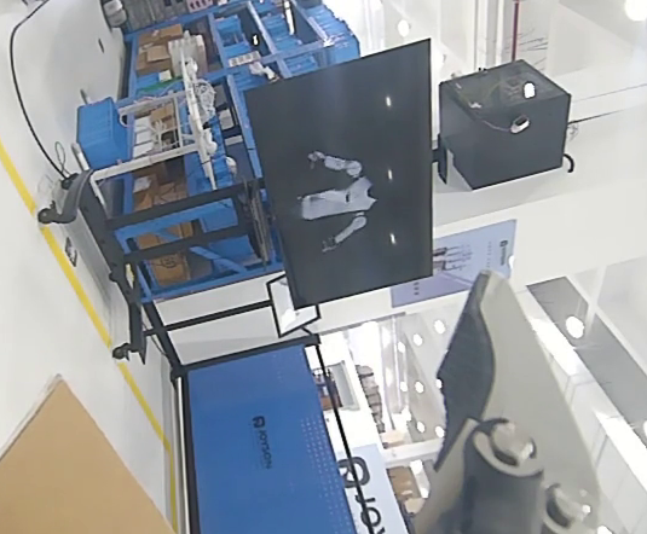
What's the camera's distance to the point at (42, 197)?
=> 8.2 ft.
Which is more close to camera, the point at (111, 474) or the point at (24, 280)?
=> The point at (111, 474).
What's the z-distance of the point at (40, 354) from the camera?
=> 6.9 ft.
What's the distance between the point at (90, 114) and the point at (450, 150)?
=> 7.8 ft.
